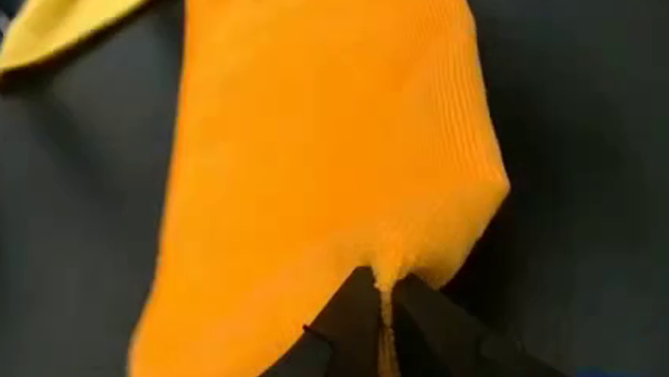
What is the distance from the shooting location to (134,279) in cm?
23.7

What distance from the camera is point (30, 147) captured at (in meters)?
0.329

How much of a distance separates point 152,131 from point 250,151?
0.292 feet

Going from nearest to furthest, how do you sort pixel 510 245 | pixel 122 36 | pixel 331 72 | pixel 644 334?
pixel 644 334, pixel 510 245, pixel 331 72, pixel 122 36

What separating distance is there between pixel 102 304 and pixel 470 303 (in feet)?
0.559

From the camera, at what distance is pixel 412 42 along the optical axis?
0.685 feet

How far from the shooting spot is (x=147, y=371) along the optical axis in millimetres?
198

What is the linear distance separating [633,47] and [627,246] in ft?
0.284

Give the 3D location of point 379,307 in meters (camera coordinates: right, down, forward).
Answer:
(0.008, 0.020, 0.084)

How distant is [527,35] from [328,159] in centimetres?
10.5

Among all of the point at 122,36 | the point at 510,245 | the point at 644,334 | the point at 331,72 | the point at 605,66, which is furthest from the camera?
the point at 122,36

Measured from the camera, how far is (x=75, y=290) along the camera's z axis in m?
0.249

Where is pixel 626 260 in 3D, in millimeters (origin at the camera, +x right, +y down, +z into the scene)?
(94, 24, 163)

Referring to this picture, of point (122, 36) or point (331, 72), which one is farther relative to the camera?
point (122, 36)

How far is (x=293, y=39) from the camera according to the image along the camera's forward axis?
251 millimetres

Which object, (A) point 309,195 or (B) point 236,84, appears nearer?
(A) point 309,195

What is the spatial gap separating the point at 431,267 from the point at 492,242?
63mm

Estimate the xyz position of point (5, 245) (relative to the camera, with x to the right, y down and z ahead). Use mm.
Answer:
(-190, 33, 288)

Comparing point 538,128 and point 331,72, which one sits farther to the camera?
point 331,72

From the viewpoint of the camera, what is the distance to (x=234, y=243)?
0.211 meters

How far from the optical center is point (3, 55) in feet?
1.237

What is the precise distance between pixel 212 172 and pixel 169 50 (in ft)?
0.420

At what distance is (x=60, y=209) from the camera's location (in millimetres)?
285
